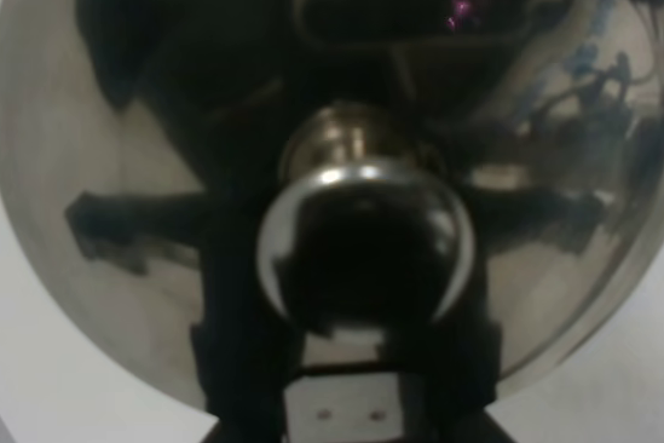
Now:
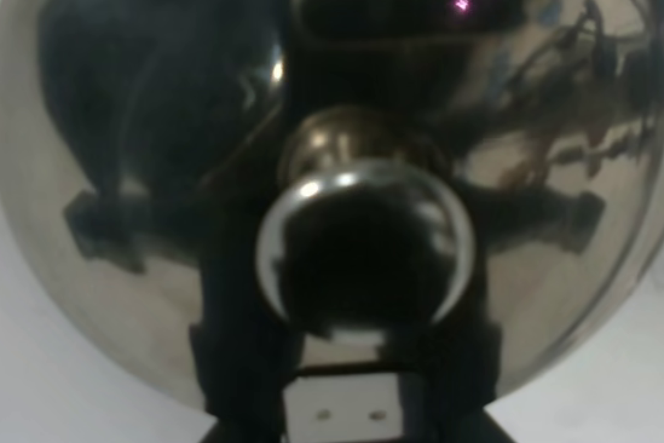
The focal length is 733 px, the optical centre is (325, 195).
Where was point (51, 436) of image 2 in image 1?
out of view
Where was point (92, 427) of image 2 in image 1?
out of view
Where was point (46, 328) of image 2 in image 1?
out of view
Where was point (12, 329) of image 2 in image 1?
out of view
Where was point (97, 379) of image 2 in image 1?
out of view
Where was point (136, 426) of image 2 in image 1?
out of view
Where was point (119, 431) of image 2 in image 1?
out of view
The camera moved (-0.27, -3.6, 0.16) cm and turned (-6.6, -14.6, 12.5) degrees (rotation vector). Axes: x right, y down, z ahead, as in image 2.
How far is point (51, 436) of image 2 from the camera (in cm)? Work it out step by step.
Same point in image 1: out of view, so can't triangulate
Estimated depth ≈ 42.7 cm
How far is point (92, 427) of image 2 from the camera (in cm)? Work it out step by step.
Same point in image 1: out of view, so can't triangulate
Estimated depth ≈ 44.2 cm
